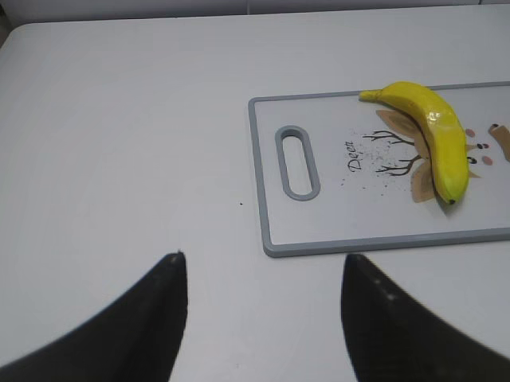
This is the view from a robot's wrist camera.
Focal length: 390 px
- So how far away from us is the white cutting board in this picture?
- 40.0 centimeters
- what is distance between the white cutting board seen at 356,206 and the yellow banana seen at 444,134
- 12.6 centimeters
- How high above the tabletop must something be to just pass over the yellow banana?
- 3.8 centimeters
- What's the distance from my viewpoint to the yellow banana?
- 42.2 centimeters
